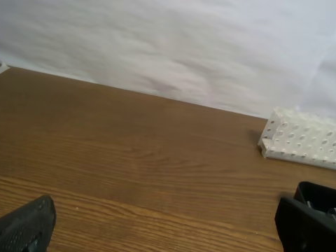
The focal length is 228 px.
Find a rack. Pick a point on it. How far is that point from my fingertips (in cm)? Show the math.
Where the fingertips would meet: pixel (164, 210), depth: about 9.6 cm
Rack: pixel (313, 139), depth: about 43.8 cm
Forward = object depth - fingertip depth = 43.8 - 9.6 = 34.2 cm
Right of the fingertips: about 29.2 cm
Down from the fingertips: about -1.2 cm
Distance = sqrt(forward^2 + right^2 + down^2) = sqrt(34.2^2 + 29.2^2 + (-1.2)^2) = 45.0 cm
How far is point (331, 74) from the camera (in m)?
0.556
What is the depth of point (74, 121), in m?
0.463
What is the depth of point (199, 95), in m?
0.627
